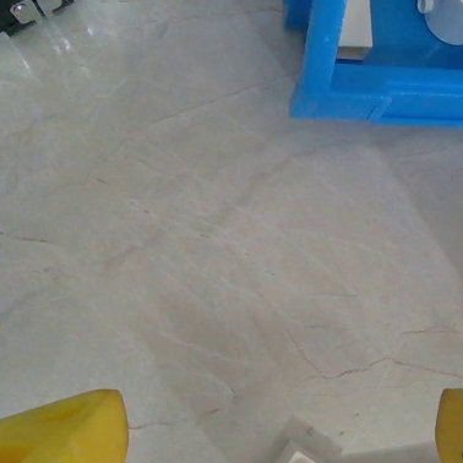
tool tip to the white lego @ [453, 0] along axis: 21 centimeters.
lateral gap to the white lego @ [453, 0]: Right 9 centimeters.
